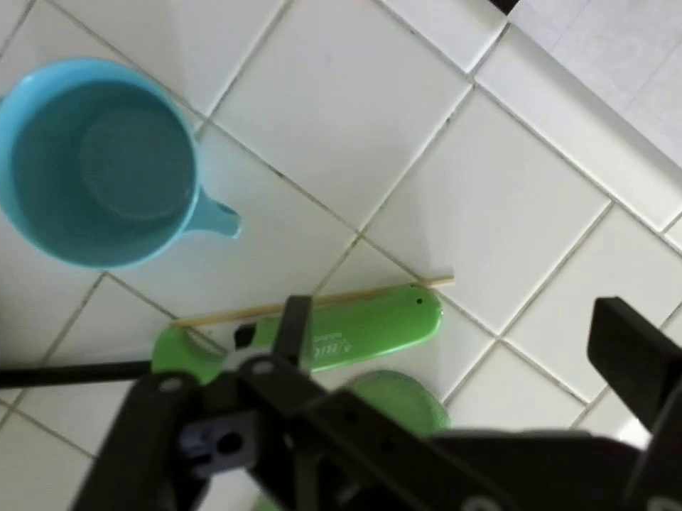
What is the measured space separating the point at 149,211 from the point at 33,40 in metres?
0.113

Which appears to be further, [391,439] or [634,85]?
[634,85]

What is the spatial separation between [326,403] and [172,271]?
249mm

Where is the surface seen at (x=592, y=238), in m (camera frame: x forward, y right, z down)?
(0.319, 0.156, -0.010)

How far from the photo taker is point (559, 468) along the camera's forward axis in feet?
0.283

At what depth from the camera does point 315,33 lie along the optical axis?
29.7 centimetres

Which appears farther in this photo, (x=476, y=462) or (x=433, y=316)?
(x=433, y=316)

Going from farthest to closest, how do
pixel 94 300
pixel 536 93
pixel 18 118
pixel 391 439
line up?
pixel 94 300
pixel 536 93
pixel 18 118
pixel 391 439

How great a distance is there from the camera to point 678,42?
3.396 ft

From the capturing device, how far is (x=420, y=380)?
1.099ft

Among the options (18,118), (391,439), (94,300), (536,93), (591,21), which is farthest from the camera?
(591,21)

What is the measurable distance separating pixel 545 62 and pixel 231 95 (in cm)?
18.3

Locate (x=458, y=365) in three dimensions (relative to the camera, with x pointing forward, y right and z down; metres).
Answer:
(0.334, 0.076, 0.071)

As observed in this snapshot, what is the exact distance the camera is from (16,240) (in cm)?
31.9

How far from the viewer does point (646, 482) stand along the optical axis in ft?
0.238

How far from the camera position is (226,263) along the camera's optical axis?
0.322 meters

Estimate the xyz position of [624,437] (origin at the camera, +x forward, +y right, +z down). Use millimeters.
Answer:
(344, 190, 122)

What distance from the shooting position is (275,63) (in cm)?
30.1

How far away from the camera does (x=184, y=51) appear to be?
30.0cm

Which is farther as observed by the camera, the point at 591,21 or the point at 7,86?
the point at 591,21

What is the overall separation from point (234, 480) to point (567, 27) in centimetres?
104.7

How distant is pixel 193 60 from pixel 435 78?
0.139 metres

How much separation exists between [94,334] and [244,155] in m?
0.146
